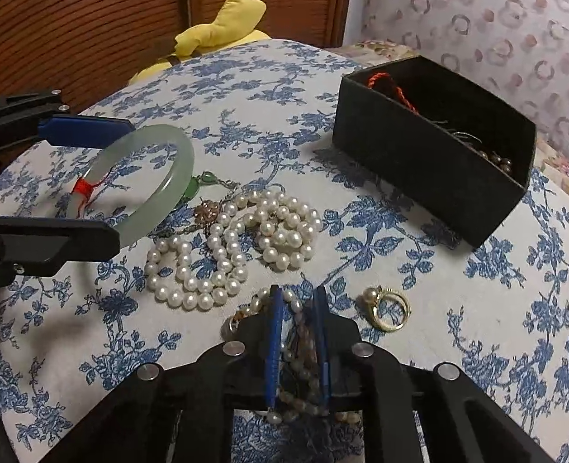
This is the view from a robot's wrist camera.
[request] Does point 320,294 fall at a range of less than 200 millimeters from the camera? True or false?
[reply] True
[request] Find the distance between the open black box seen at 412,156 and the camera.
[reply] Roughly 149 millimeters
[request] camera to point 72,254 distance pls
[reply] Roughly 77 millimeters
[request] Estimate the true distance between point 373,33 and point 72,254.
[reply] Roughly 2378 millimeters
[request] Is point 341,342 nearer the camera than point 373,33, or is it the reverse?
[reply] Point 341,342
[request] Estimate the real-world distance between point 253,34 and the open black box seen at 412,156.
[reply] Roughly 621 millimeters
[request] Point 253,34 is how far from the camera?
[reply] Roughly 559 millimeters
